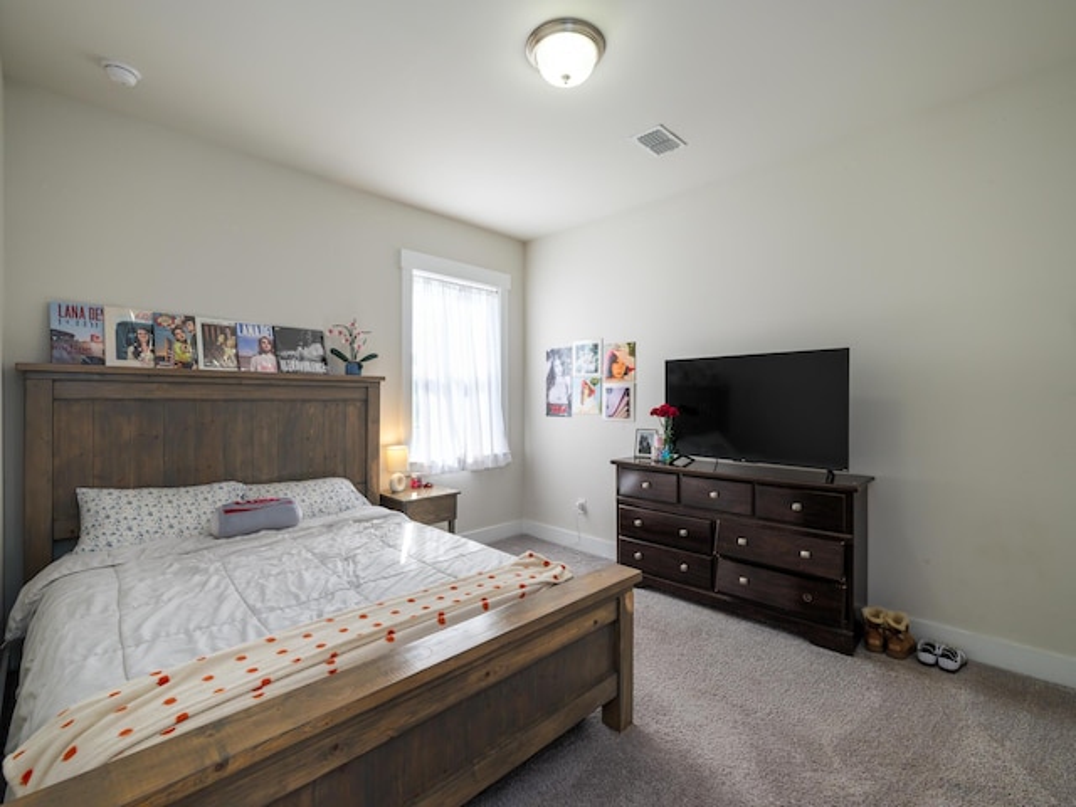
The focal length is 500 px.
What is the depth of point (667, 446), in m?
3.36
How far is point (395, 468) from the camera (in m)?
3.64
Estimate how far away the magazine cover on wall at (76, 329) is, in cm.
250.6
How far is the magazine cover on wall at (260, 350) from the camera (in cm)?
307.2
